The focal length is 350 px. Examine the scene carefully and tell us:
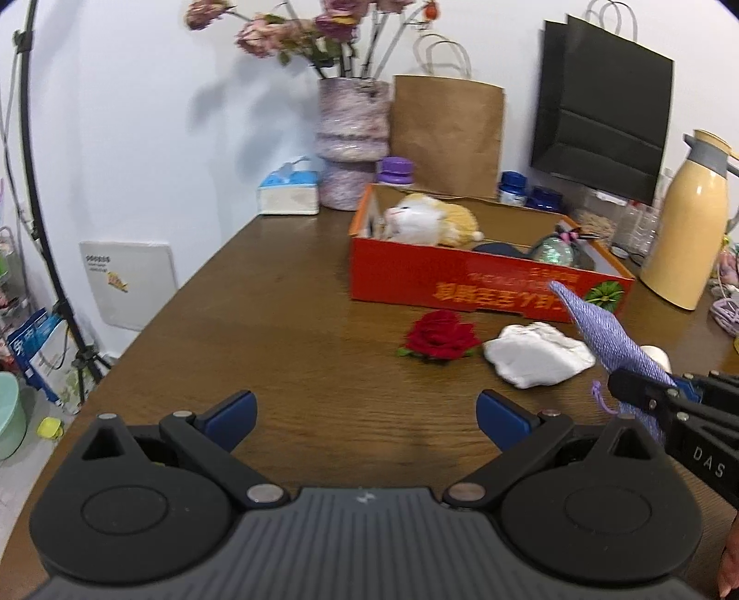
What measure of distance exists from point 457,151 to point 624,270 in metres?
0.353

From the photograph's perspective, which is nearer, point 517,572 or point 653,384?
point 517,572

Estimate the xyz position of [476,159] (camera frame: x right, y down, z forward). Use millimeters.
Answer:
(194, -263, 550)

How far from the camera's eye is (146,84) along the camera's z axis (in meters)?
0.565

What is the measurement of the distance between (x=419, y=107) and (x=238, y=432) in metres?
0.591

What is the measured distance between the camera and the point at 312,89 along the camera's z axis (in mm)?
579

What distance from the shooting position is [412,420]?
0.233 metres

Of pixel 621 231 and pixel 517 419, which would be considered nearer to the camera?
pixel 517 419

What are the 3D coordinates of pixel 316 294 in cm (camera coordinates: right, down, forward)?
(-5.4, -1.4, 36.1)

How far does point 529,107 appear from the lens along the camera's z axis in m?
0.543

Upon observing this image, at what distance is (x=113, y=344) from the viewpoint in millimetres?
1055

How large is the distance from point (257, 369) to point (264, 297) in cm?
10.8

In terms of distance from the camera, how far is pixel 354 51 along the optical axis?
42.0cm

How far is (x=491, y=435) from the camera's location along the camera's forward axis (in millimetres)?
119

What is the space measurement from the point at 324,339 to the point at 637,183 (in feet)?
2.094

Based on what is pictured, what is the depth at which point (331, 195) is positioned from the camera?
23.20 inches

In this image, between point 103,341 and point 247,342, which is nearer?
point 247,342

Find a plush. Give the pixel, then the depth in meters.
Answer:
[425, 224], 0.344 meters
